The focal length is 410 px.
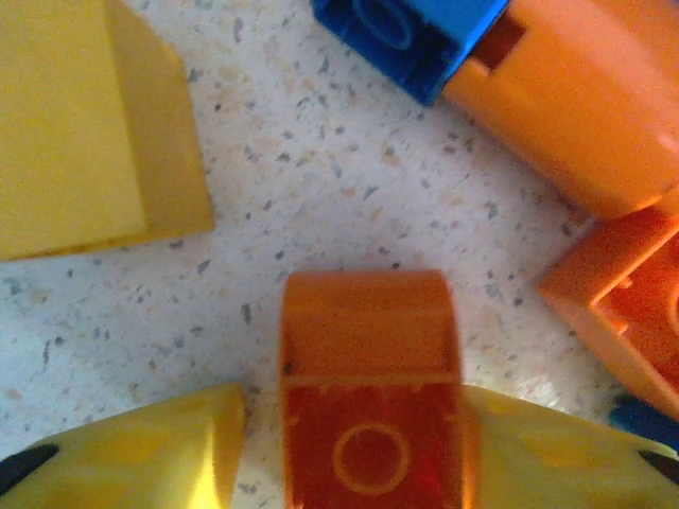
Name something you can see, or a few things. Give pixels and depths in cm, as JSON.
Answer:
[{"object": "blue brick", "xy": [415, 37], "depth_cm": 7.3}, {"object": "orange brick", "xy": [367, 349], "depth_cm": 7.4}, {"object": "yellow brick", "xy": [85, 128], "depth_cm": 6.0}]

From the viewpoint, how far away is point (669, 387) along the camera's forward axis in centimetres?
7.0

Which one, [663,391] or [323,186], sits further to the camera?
[323,186]

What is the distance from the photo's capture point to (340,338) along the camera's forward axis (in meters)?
0.075

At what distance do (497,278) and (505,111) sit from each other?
3.7 cm

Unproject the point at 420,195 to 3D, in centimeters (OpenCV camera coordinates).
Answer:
(1.8, -1.3, 9.1)

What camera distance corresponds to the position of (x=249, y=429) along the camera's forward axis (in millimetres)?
95

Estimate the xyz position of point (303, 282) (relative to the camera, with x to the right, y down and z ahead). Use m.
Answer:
(-0.007, 0.006, 0.081)

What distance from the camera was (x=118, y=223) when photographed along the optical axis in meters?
0.061

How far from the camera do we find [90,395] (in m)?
0.096

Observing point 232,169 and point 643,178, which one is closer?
point 643,178

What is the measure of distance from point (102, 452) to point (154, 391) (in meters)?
0.031

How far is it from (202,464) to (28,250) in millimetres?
43

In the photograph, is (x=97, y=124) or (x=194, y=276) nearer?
(x=97, y=124)

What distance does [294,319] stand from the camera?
0.075m

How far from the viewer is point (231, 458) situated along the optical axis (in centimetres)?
8.4

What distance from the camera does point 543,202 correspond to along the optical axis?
90 mm

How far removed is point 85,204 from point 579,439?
0.285ft
